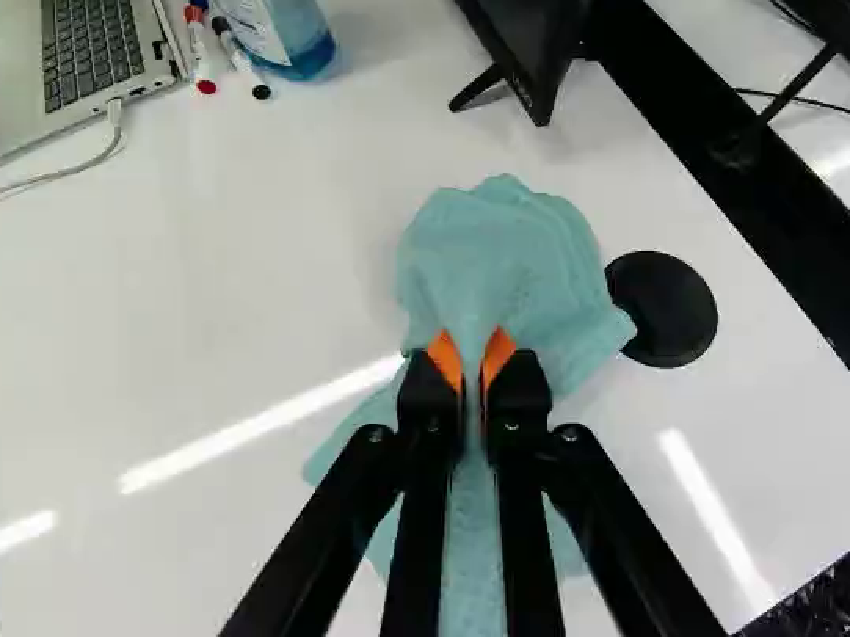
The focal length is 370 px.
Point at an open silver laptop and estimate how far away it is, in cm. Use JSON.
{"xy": [85, 18], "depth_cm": 39.5}
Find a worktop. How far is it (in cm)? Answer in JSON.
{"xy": [187, 341], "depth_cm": 28.3}
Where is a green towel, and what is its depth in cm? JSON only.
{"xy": [494, 262], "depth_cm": 17.2}
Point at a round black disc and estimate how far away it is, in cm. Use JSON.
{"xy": [668, 309], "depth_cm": 27.9}
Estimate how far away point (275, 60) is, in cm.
34.7
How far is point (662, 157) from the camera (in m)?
0.328
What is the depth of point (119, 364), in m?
0.277
